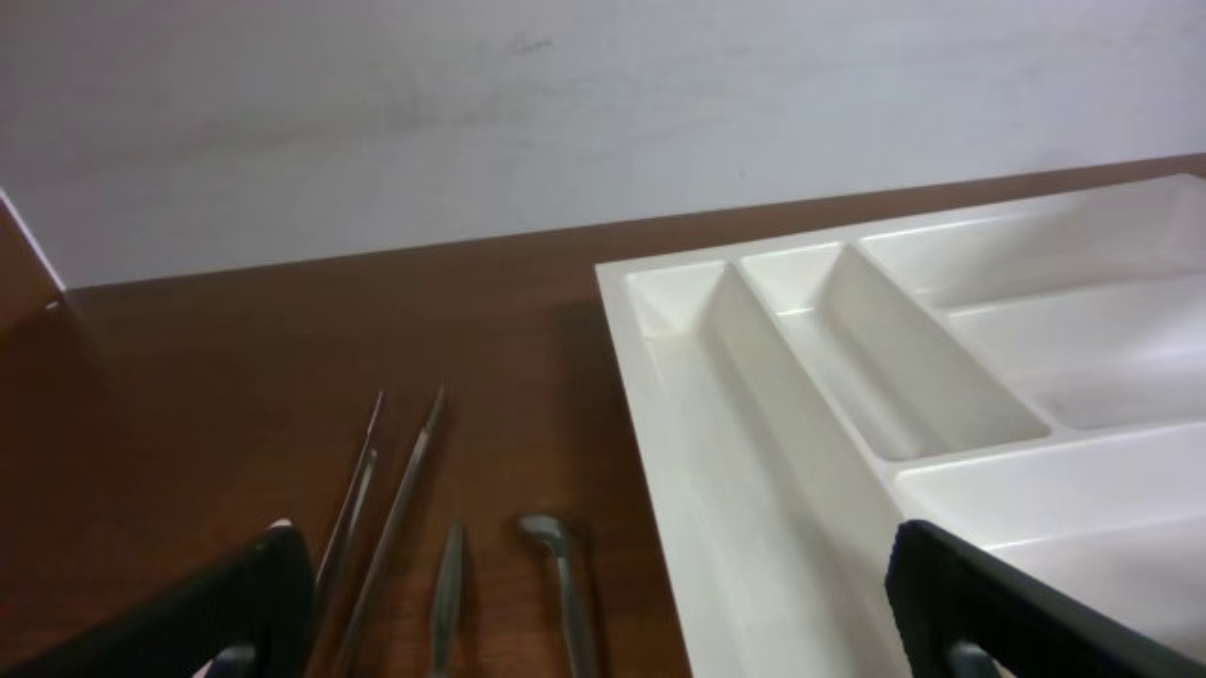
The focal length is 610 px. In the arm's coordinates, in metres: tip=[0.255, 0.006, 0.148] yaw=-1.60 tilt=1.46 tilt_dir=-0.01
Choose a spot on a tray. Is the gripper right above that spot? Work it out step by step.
Tray: at (931, 366)
Going straight down, the gripper lands: below the picture
Gap right in the picture ~ 0.165 m
Gap up in the picture ~ 0.213 m
Picture right, in the arm's axes = (cos(yaw), sin(yaw)) = (cos(-1.60), sin(-1.60)) = (-0.029, -1.000)
Picture up, in the arm's axes = (-sin(yaw), cos(yaw)) = (1.000, -0.029)
Move = gap right * picture right + gap up * picture up = 0.165 * (-0.029, -1.000) + 0.213 * (1.000, -0.029) = (0.208, -0.171) m
Goal = tip + move = (0.255, 0.006) + (0.208, -0.171) = (0.463, -0.165) m
Distance to move = sqrt(0.208**2 + (-0.171)**2) = 0.269 m
Lined up (within 0.02 m)? 0.269 >= 0.02, so no
